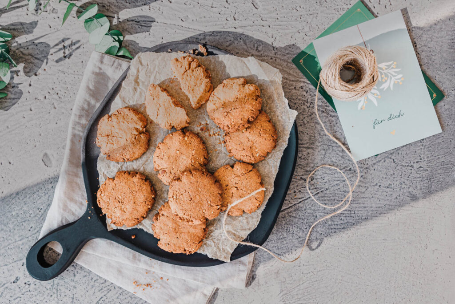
> Can I get the width of the black cast iron skillet (centimeters)?
20.4
> Looking at the picture, what's the actual width of the mint green card at pixel (391, 92) (centimeters)?
11.3
> Am I right that the ball of twine is wider than 11 cm? True or false?
false
> With the gripper opened to 8.6 cm, will the cookie at pixel (126, 198) fit between the fingers? True or false?
true
> narrower than 10 cm, the parchment paper at pixel (206, 131)? True or false?
false
> depth of the mint green card at pixel (391, 92)
I need it in centimeters.
37.4
> How far do you reckon the mint green card at pixel (391, 92) is from the black cast iron skillet at pixel (142, 238) (centimeters)?
34.0
